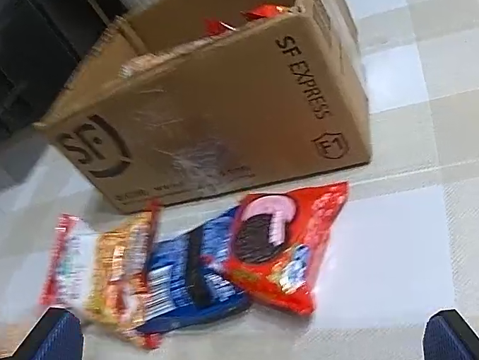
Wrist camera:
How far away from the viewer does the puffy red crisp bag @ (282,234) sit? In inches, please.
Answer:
8.8 inches
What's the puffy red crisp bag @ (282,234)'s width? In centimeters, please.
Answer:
5.2 centimeters
